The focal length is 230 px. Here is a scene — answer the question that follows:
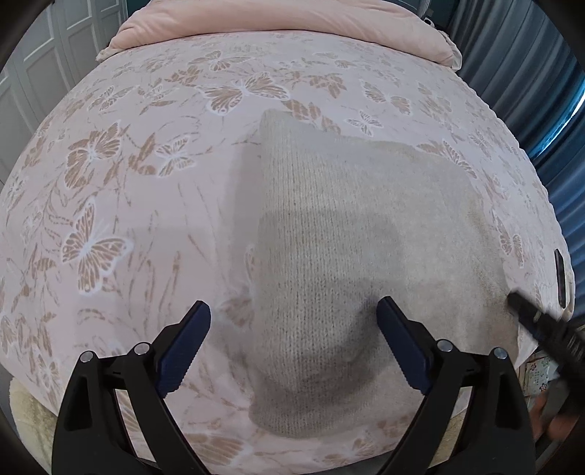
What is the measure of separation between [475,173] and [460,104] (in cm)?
46.3

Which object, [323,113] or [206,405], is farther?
[323,113]

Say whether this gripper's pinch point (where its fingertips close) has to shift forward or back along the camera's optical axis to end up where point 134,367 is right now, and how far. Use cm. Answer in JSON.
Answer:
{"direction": "back", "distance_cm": 7.7}

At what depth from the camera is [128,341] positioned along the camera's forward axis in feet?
0.46

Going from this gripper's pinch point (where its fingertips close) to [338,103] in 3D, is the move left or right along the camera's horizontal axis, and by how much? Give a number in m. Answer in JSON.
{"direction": "right", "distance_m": 0.080}

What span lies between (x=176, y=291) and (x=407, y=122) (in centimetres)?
44.7

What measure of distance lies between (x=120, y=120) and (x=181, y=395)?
0.41 meters

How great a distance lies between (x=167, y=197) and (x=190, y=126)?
0.409ft

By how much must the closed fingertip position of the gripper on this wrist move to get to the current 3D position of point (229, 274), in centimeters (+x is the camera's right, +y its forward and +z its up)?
(-5.3, 5.4, 0.3)

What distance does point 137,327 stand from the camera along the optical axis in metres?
0.15

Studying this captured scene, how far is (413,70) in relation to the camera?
579 mm

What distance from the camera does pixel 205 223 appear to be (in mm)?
203

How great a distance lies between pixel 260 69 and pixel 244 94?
12.7 centimetres

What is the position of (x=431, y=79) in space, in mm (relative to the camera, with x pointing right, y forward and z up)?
(534, 578, 606)

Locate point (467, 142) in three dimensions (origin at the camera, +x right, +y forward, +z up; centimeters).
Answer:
(41.6, 37.9, 22.8)

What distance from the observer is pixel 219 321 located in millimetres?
165

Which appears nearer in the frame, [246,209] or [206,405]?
[206,405]

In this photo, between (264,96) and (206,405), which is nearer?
(206,405)

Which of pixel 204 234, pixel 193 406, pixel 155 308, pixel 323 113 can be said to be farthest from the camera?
pixel 323 113

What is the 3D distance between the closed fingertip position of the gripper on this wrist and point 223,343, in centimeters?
7.7

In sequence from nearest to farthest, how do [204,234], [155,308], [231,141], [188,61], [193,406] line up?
[193,406]
[155,308]
[204,234]
[231,141]
[188,61]

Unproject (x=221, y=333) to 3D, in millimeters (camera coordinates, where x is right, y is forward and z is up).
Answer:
(-56, 161, -76)

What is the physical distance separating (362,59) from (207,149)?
23.11 inches

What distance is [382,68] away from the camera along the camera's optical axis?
0.49 m

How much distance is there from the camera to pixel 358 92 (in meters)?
0.37

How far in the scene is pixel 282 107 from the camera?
11.85 inches

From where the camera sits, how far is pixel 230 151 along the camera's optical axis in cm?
24.8
